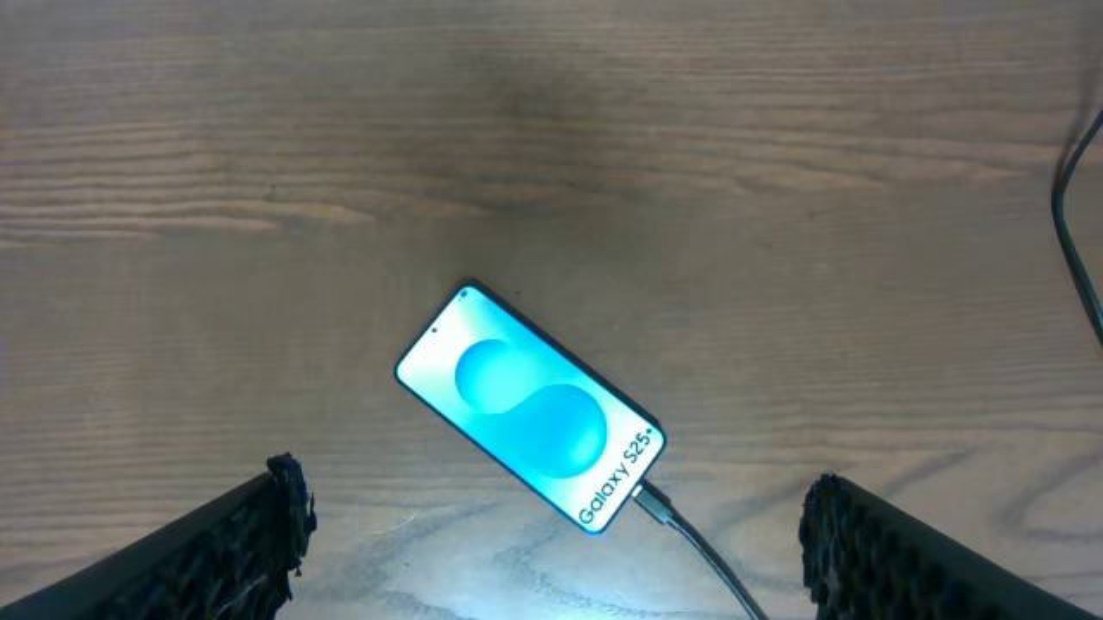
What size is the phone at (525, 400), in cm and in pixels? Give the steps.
True size ≈ 15.6 cm
Edge pixels: (429, 325), (635, 486)
Apparent size = √((635 - 429)² + (486 - 325)²) = 261 px
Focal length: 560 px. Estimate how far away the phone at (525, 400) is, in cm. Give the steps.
Depth = focal length · true size / apparent size = 560 · 15.6 / 261 = 33.5 cm
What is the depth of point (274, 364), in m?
0.340
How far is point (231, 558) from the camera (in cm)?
8.1
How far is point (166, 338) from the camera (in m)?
0.339
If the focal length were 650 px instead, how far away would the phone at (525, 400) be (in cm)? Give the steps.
Depth = focal length · true size / apparent size = 650 · 15.6 / 261 = 38.9 cm
